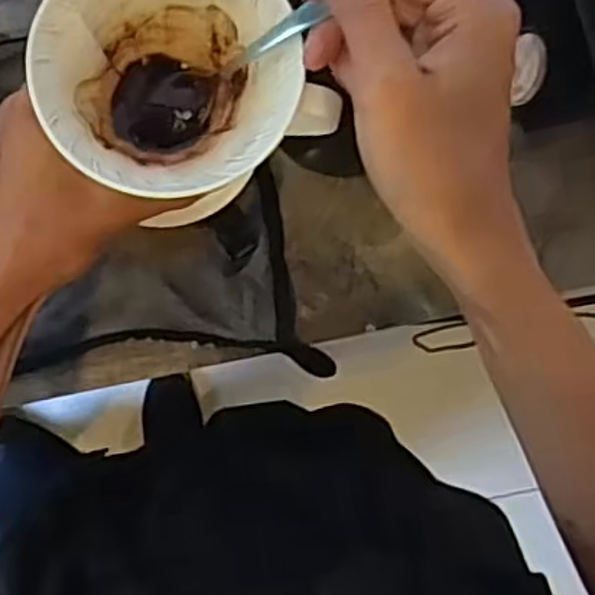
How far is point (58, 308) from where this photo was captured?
484 mm

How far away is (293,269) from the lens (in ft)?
1.707

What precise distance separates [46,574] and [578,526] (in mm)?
278

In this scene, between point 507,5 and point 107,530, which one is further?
point 107,530

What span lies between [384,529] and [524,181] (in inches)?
9.87

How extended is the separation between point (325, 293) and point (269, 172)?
84 millimetres

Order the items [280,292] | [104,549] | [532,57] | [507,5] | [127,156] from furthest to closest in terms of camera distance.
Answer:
[280,292], [104,549], [532,57], [127,156], [507,5]

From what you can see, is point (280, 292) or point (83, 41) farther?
point (280, 292)

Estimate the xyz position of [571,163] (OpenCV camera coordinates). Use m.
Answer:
(0.167, -0.087, 0.548)

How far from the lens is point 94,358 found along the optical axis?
0.490 m

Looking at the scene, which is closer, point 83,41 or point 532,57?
point 83,41

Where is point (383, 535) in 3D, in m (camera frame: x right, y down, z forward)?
(0.037, 0.111, 0.416)

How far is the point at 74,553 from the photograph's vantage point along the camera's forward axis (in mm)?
468

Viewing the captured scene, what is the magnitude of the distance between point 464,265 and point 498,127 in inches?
2.09

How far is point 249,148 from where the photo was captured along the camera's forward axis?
336 millimetres

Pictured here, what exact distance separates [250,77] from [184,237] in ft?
0.528

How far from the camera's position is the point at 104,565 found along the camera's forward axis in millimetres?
445

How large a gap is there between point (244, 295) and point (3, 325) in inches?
7.32

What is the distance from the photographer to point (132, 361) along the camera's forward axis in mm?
491

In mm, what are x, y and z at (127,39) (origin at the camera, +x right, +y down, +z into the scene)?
(-79, -120, 365)

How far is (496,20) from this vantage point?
0.304 metres

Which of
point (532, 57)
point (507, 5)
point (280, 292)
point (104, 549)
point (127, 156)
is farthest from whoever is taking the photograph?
point (280, 292)

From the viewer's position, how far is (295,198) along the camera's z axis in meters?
0.525
